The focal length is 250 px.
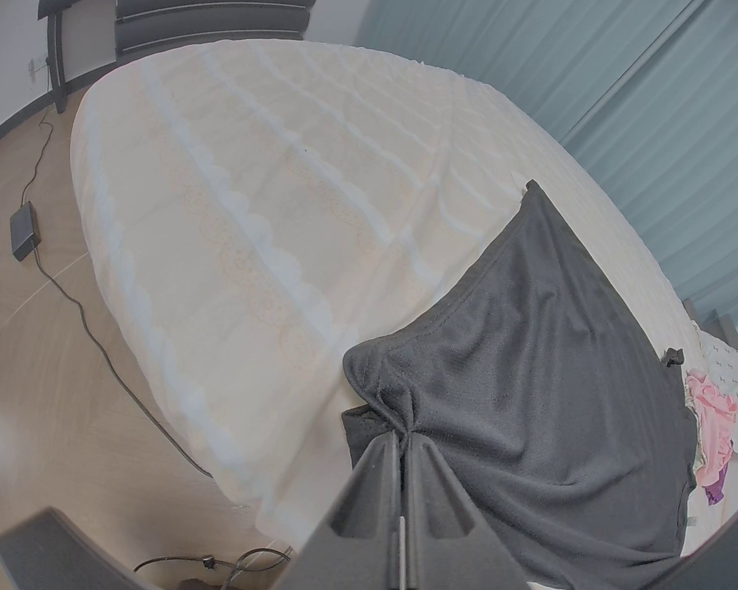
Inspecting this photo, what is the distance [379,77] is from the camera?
1.196ft

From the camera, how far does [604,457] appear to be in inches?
5.06

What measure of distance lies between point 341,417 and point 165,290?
0.109 metres

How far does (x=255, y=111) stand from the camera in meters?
0.203

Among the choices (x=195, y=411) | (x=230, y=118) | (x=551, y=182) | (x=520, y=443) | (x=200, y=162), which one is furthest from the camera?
(x=551, y=182)

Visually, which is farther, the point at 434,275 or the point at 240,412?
the point at 434,275

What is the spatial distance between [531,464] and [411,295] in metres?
0.134

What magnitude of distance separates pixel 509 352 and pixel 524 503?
0.100 meters

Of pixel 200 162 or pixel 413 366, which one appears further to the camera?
pixel 200 162

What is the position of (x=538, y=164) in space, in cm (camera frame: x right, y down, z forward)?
(35.9, -29.3, 44.5)

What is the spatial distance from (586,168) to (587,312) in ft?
4.773

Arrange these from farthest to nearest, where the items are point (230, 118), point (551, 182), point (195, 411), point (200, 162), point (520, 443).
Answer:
point (551, 182)
point (230, 118)
point (200, 162)
point (520, 443)
point (195, 411)

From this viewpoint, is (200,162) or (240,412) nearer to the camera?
(240,412)

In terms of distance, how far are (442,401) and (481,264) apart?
0.388ft

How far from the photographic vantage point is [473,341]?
0.482ft

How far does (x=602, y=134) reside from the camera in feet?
2.849

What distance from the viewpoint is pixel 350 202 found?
17.8 cm

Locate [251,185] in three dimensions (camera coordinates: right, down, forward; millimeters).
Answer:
(-80, -73, 157)

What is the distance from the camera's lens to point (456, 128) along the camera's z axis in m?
0.346

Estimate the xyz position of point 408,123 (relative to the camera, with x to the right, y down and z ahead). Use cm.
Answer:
(4.7, -22.7, 29.6)

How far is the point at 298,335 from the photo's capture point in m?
0.123

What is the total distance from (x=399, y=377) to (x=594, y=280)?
1.050ft

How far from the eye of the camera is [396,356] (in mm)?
124
